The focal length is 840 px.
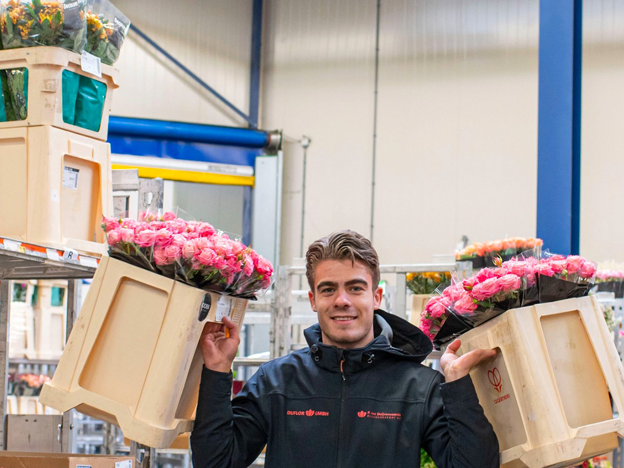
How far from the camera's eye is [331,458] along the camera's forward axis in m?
2.43

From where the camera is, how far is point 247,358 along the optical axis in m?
5.26

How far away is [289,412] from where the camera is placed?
2515mm

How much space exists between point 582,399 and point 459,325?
40cm

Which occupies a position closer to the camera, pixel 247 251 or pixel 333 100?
pixel 247 251

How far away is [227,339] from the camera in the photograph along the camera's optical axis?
8.26 feet

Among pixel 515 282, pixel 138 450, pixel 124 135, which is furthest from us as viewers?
pixel 124 135

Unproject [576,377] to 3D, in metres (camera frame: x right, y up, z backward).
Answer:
(0.75, -0.40, -2.35)

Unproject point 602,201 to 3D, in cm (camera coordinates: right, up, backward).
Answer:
(367, 41, -1050)

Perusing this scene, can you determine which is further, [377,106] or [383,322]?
[377,106]

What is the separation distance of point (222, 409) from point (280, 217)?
374 inches

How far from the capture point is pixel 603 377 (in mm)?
2376

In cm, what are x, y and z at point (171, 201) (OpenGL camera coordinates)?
(-193, 44, -1151)

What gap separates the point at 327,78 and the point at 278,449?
1018 centimetres

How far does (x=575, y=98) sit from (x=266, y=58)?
6.45 metres

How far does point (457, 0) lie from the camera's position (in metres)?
11.6

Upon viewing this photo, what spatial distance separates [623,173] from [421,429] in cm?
889

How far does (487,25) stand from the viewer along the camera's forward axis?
37.4ft

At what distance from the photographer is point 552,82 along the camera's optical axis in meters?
6.88

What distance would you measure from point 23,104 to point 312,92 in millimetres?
9426

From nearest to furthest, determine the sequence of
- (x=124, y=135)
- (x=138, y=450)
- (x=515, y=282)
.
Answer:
1. (x=515, y=282)
2. (x=138, y=450)
3. (x=124, y=135)

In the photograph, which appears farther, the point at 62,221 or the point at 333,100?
the point at 333,100

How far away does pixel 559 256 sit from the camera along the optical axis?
244 cm
